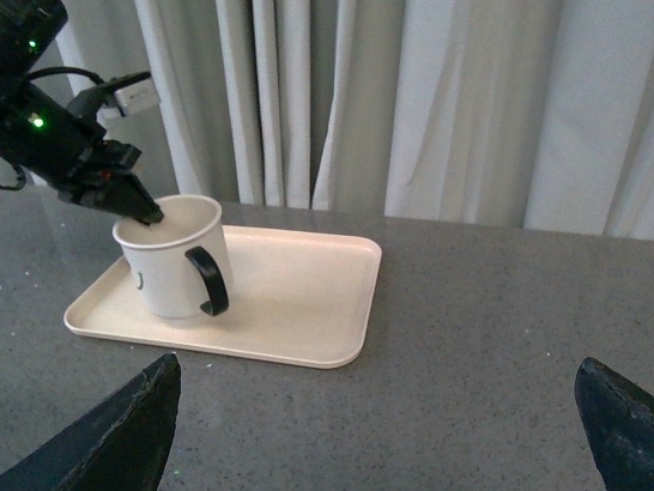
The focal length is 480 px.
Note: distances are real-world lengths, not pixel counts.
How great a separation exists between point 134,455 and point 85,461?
1.3 centimetres

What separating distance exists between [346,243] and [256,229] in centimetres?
12.0

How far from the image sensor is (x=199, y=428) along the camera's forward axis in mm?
368

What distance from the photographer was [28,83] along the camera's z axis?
0.354m

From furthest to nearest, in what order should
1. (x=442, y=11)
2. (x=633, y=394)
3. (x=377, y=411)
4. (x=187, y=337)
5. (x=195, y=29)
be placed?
(x=195, y=29), (x=442, y=11), (x=187, y=337), (x=377, y=411), (x=633, y=394)

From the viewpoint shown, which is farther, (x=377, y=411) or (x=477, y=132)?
(x=477, y=132)

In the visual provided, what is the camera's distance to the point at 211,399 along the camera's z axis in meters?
0.392

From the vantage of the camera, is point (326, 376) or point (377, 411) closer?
point (377, 411)

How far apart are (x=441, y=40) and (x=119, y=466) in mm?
537

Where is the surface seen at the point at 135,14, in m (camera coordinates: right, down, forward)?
(-0.245, -0.296, 0.626)

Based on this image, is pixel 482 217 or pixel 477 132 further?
pixel 482 217

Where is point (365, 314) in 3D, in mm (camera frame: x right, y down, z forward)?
(39, 70, 479)

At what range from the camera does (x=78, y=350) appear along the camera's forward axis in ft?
1.466

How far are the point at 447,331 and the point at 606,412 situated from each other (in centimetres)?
38.3

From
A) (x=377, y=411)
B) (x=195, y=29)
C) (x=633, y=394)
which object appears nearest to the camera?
(x=633, y=394)

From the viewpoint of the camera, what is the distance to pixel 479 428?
0.361 m

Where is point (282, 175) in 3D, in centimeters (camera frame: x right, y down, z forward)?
(-6.3, -9.8, 67.6)

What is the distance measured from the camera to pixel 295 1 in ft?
1.792

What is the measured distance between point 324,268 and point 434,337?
0.163m

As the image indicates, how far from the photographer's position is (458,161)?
607mm

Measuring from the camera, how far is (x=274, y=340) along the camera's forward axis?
0.454m

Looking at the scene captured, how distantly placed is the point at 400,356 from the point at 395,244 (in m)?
0.206

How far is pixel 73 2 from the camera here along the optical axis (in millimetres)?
613
